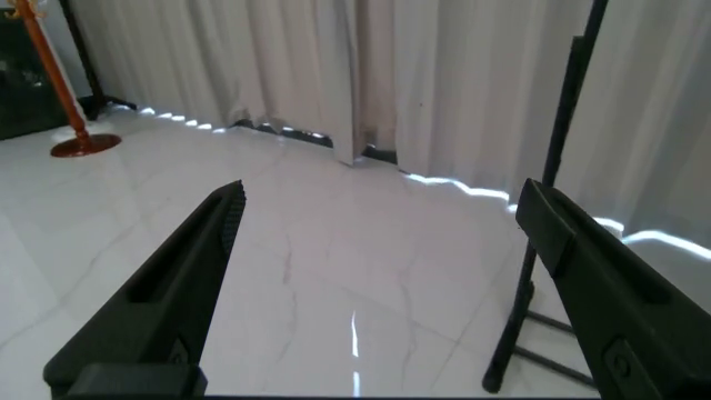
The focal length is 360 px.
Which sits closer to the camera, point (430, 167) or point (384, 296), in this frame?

Point (384, 296)

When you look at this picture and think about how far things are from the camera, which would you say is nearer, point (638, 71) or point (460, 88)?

Point (638, 71)

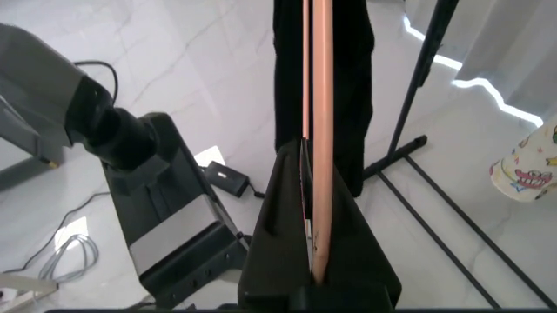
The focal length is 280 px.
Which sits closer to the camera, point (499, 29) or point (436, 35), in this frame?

Point (436, 35)

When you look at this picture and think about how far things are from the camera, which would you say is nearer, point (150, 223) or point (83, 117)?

Point (83, 117)

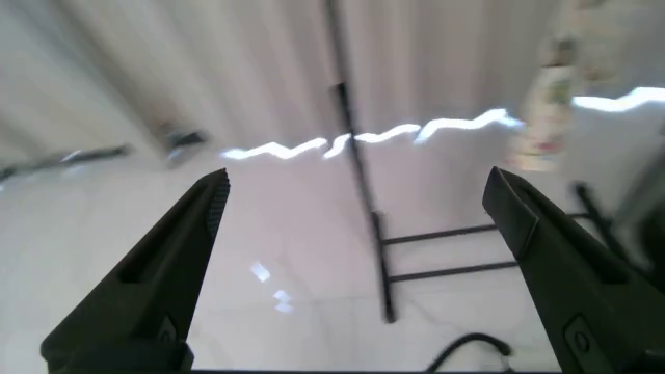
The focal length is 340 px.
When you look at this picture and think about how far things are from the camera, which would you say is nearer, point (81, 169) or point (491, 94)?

Point (491, 94)

